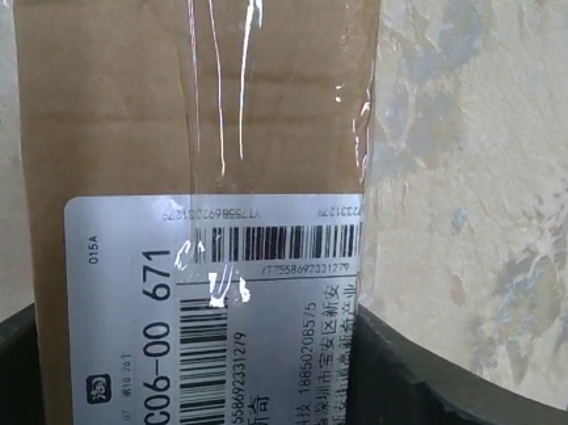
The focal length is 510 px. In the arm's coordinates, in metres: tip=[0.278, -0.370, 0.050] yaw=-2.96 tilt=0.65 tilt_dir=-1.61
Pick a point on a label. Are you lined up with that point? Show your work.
Label: at (213, 302)
Going straight down, the gripper lands at: (200, 308)
Offset right in the image ≈ -0.002 m
Offset up in the image ≈ 0.017 m
Image right, in the arm's axes = (cos(yaw), sin(yaw)) = (cos(-2.96), sin(-2.96)) = (-0.984, -0.181)
Image up, in the arm's axes = (-sin(yaw), cos(yaw)) = (0.181, -0.984)
Move = offset right × image right + offset up × image up = -0.002 × (-0.984, -0.181) + 0.017 × (0.181, -0.984) = (0.005, -0.016) m
Goal = tip + move = (0.278, -0.370) + (0.005, -0.016) = (0.283, -0.386) m
Distance to move = √(0.005² + (-0.016)²) = 0.017 m
Lined up (within 0.02 m)? 0.017 < 0.02, so yes
